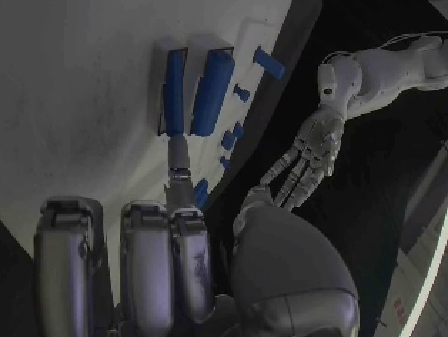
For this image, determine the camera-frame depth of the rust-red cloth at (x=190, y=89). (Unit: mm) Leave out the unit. No rust-red cloth in this image
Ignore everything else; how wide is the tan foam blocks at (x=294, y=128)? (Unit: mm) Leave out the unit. Not in frame
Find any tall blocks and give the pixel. (x=214, y=87)
